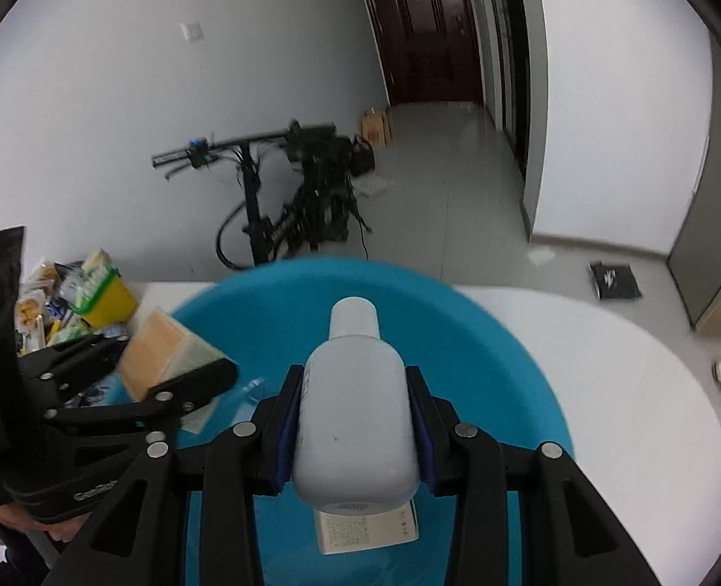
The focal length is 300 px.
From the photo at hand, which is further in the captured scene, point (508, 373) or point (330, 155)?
point (330, 155)

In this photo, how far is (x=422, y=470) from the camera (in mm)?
72

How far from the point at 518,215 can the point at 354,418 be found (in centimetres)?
173.8

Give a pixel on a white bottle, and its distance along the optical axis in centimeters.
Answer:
[357, 409], 8.2 centimeters

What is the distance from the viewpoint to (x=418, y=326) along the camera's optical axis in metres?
0.203

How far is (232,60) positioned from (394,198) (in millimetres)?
1246

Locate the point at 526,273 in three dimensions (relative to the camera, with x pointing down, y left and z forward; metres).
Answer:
(-0.092, -0.767, 1.215)

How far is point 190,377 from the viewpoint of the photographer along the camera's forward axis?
12.1 centimetres

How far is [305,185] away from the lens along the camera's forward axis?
44.95 inches

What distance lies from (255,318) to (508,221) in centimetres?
158.3

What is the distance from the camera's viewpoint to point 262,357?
0.265 m

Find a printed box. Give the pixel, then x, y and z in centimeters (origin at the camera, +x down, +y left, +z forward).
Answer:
[367,528], at (13.3, -0.5, 13.0)

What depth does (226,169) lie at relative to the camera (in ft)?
3.447

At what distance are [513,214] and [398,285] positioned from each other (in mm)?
1614

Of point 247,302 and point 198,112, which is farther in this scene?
point 198,112

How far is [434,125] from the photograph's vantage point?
261.2 centimetres

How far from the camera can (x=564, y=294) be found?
3.573 feet

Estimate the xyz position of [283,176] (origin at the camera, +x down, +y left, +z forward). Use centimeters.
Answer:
(-61.1, 40.0, 144.1)
